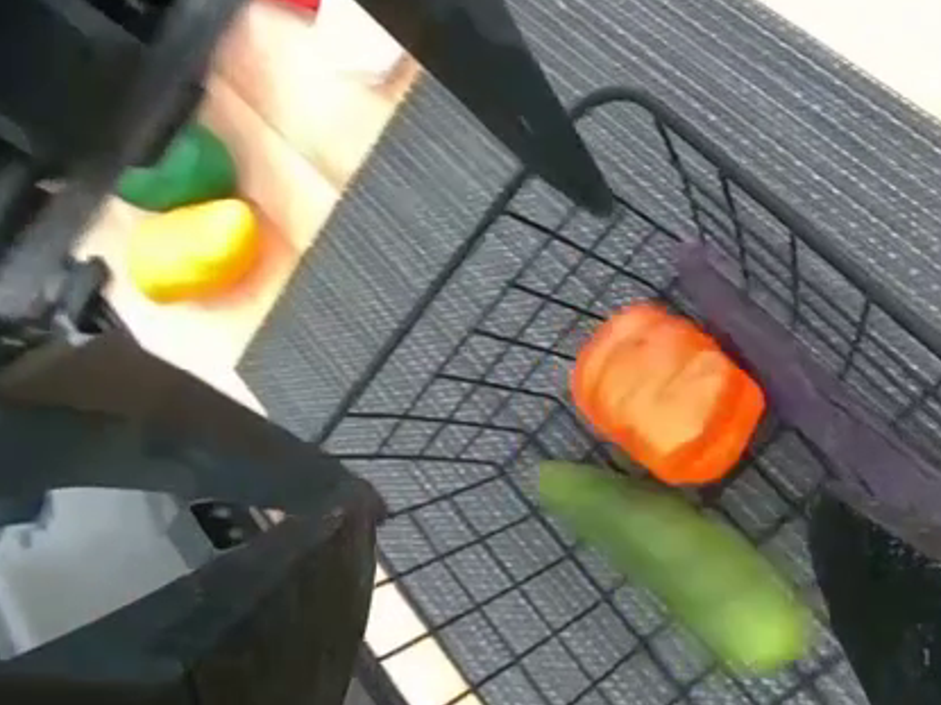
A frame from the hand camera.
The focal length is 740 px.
**Let's figure out how wide the orange pepper located at (667, 400) is.
(A) 78 millimetres (B) 125 millimetres**
A

**How wide does the hand have to open to take the green cucumber located at (672, 549)?
(A) 72 millimetres (B) 148 millimetres (C) 35 millimetres**
C

**The orange pepper located at (667, 400) to the green cucumber located at (672, 549), how far?
(A) 89 millimetres (B) 58 millimetres**
B

